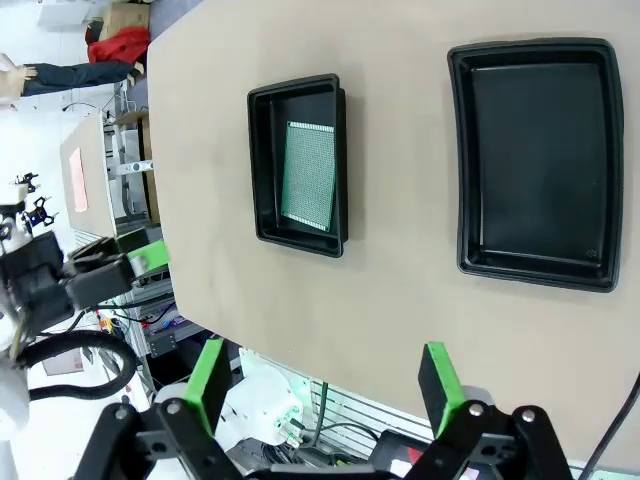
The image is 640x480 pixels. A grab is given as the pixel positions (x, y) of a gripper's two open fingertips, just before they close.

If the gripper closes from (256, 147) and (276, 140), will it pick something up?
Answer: Yes

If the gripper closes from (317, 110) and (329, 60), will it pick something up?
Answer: Yes

